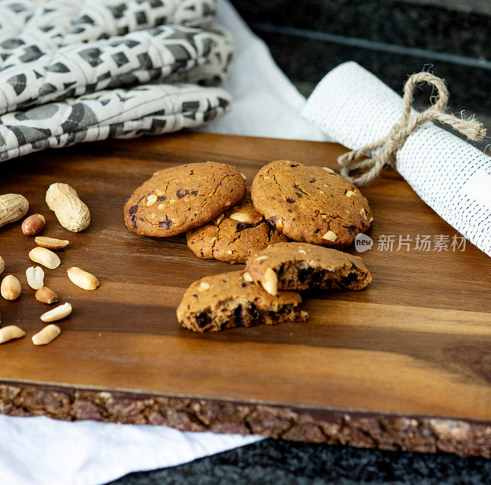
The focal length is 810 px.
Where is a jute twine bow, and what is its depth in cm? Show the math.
Position in the image: (405, 131)
Edges: (341, 174), (448, 98)
Apparent size = √((448 - 341)² + (174 - 98)²) = 131 px
True size ≈ 8.5 cm
Depth = focal length × true size / apparent size = 810 × 8.5 / 131 = 52.6 cm
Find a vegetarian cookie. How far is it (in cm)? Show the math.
Position in the image: (234, 304)
Edges: (179, 304), (308, 314)
Apparent size = √((308 - 179)² + (314 - 304)²) = 129 px
True size ≈ 6.7 cm
Depth = focal length × true size / apparent size = 810 × 6.7 / 129 = 42.1 cm
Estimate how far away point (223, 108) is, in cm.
60.8
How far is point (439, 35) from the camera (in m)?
0.693
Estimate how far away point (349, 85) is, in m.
0.583
